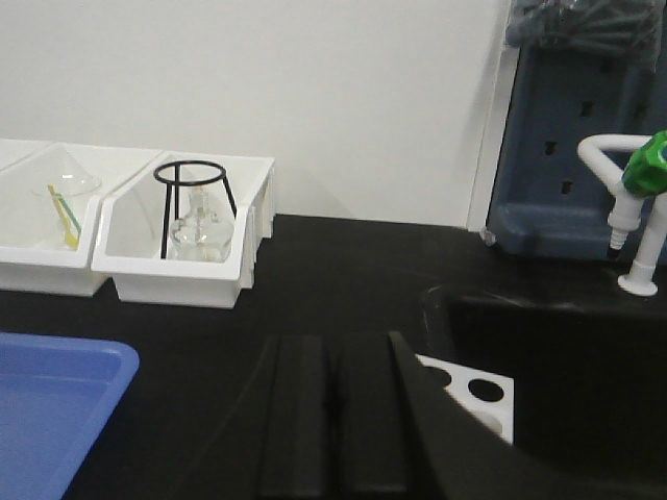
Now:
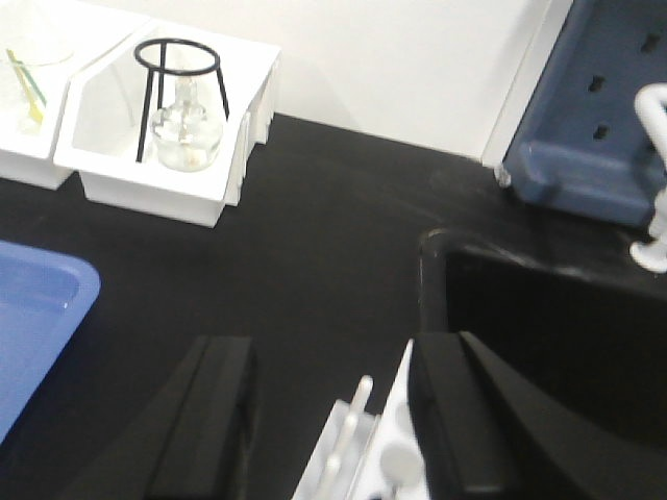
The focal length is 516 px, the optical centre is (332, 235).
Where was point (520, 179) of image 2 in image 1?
[503, 236]
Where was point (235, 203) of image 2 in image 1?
[249, 287]
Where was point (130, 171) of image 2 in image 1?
[157, 268]
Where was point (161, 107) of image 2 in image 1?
[177, 218]
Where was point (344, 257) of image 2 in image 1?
[353, 319]
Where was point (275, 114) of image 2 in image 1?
[277, 214]
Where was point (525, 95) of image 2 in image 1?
[491, 165]
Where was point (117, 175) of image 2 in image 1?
[146, 271]
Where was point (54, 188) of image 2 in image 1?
[90, 295]
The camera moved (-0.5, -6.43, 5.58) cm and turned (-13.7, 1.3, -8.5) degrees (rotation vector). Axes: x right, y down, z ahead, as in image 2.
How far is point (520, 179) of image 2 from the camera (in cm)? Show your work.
Same point in image 1: (503, 236)
Lens distortion: small
With the camera's turn undone = (503, 236) rotated by (13.7, -1.3, 8.5) degrees = (501, 136)
Disparity in y = 136 - 179 = -43 px
Pixels from centre = 136 - 235 = -99 px
Depth = (focal length · move down - pixels from centre · move ahead) / disparity = (516 · (-6.43) - (-99) · 5.58) / (-43) = (-3317.88 - (-552.42)) / (-43) = -2765.46 / (-43) = 64.3 cm
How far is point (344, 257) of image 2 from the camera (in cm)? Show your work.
Same point in image 1: (353, 319)
Lens distortion: small
With the camera's turn undone = (353, 319) rotated by (13.7, -1.3, 8.5) degrees = (338, 197)
Disparity in y = 197 - 257 = -60 px
Pixels from centre = 197 - 235 = -38 px
Depth = (focal length · move down - pixels from centre · move ahead) / disparity = (516 · (-6.43) - (-38) · 5.58) / (-60) = (-3317.88 - (-212.04)) / (-60) = -3105.84 / (-60) = 51.8 cm
